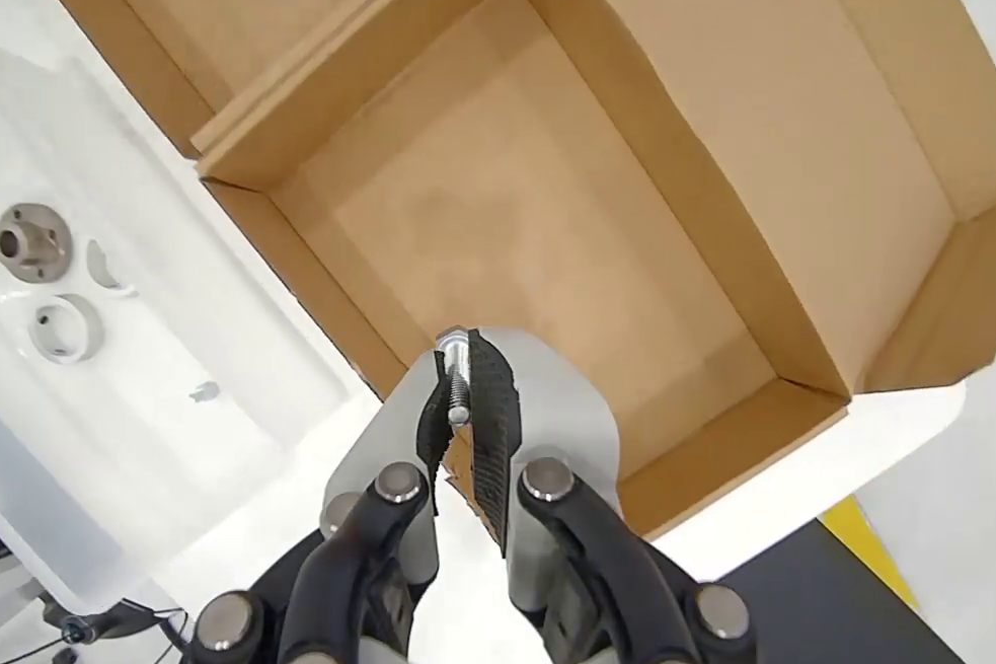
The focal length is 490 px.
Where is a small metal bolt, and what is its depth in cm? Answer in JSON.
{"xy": [456, 372], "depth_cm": 12.6}
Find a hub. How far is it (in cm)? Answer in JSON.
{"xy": [27, 243], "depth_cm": 31.0}
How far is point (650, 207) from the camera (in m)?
0.304
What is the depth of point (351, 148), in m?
0.306
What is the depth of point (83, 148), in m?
0.311
